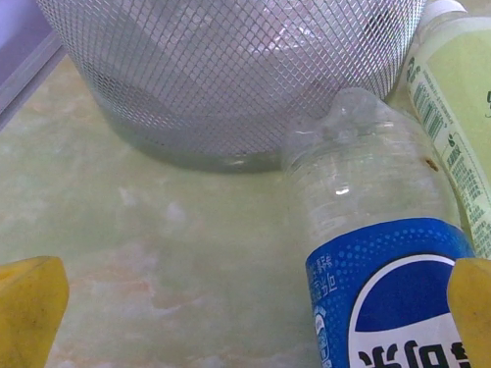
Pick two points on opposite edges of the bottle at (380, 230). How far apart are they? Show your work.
Physical size ≈ 5.2 cm
Opposite edges: (305, 246), (457, 215)
Size in pixels = √((457 − 305)² + (246 − 215)²) = 155 px
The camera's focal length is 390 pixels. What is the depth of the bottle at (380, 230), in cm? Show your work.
Distance from the camera = focal length × physical size ÷ size in pixels = 390 × 5.2 ÷ 155 = 13.1 cm
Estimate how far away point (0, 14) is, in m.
0.337
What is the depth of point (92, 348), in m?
0.154
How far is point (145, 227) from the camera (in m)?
0.190
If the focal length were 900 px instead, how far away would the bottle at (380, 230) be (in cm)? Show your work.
Distance from the camera = focal length × physical size ÷ size in pixels = 900 × 5.2 ÷ 155 = 30.2 cm
